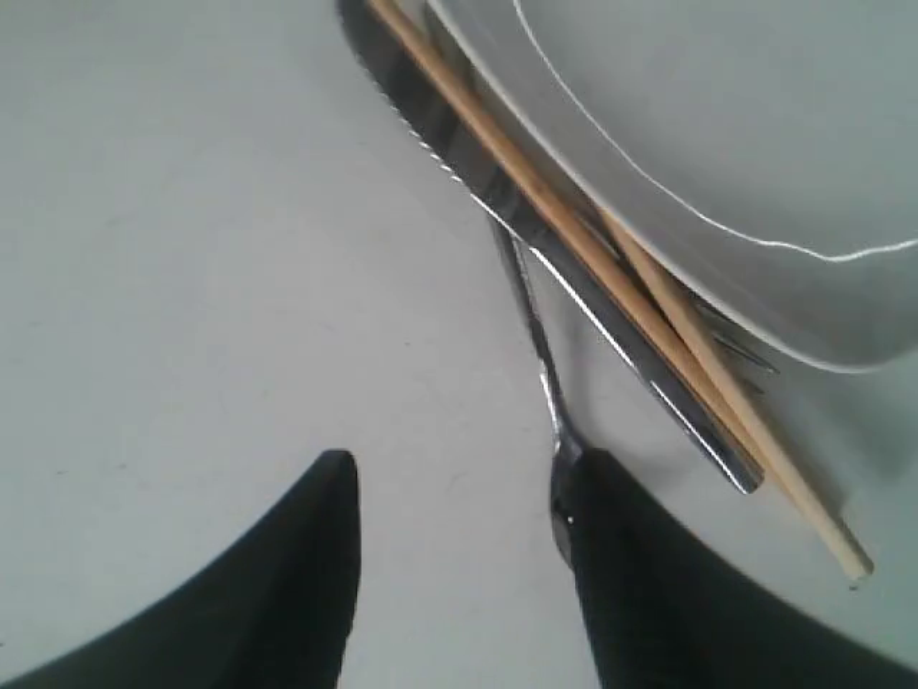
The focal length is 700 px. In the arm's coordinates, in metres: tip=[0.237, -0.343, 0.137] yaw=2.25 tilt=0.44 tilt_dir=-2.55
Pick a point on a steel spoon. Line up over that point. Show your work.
Steel spoon: pixel (538, 352)
Spot straight below the gripper: (447, 437)
Offset right in the picture ≈ 0.030 m
Offset up in the picture ≈ 0.028 m
Picture right, in the arm's axes = (cos(yaw), sin(yaw)) = (cos(2.25), sin(2.25)) = (-0.628, 0.778)
Picture up, in the arm's axes = (-sin(yaw), cos(yaw)) = (-0.778, -0.628)
Move = offset right × picture right + offset up × picture up = 0.030 × (-0.628, 0.778) + 0.028 × (-0.778, -0.628) = (-0.041, 0.006) m
Goal = tip + move = (0.237, -0.343) + (-0.041, 0.006) = (0.196, -0.337) m
Distance to move = √((-0.041)² + 0.006²) = 0.041 m
Lined up already (within 0.02 m)? 0.041 ≥ 0.02, so no
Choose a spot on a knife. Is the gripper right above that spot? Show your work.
Knife: pixel (574, 274)
Spot straight below the gripper: (447, 437)
Offset right in the picture ≈ 0.042 m
Offset up in the picture ≈ 0.054 m
Picture right, in the arm's axes = (cos(yaw), sin(yaw)) = (cos(2.25), sin(2.25)) = (-0.628, 0.778)
Picture up, in the arm's axes = (-sin(yaw), cos(yaw)) = (-0.778, -0.628)
Move = offset right × picture right + offset up × picture up = 0.042 × (-0.628, 0.778) + 0.054 × (-0.778, -0.628) = (-0.068, -0.001) m
Goal = tip + move = (0.237, -0.343) + (-0.068, -0.001) = (0.169, -0.344) m
Distance to move = √((-0.068)² + (-0.001)²) = 0.068 m
Lined up (within 0.02 m)? 0.068 ≥ 0.02, so no
